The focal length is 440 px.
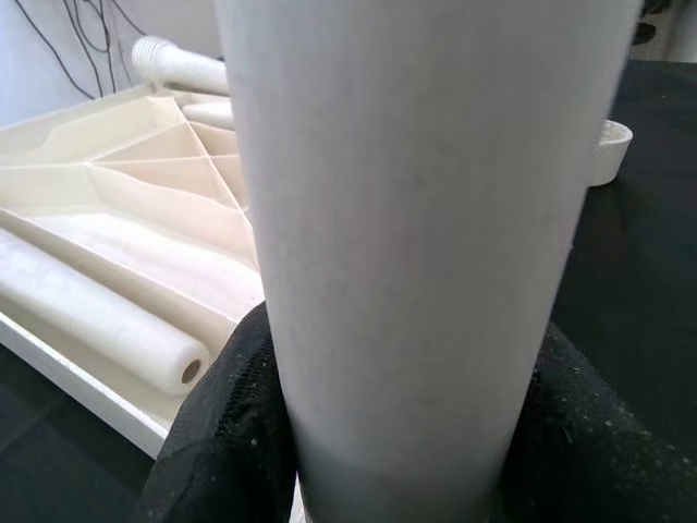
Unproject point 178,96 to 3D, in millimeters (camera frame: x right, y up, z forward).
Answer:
(-145, 136, 372)

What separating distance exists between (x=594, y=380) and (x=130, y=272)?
198 mm

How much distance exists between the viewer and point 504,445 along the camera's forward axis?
6.2 cm

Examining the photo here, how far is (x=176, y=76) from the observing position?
1.297ft

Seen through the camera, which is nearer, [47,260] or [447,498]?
[447,498]

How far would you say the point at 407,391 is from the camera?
2.03 inches

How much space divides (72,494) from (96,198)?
7.03 inches

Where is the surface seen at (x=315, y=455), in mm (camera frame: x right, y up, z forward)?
(-5, -28, 62)

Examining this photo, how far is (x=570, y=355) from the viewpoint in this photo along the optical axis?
2.53 inches

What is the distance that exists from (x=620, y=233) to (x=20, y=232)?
341mm

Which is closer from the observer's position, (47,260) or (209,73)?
(47,260)

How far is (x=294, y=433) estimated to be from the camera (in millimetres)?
64

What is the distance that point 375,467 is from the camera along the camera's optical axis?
5.7cm

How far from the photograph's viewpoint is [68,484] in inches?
6.43

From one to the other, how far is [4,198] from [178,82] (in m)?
0.189

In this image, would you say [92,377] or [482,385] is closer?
[482,385]

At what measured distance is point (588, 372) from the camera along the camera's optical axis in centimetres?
6.2
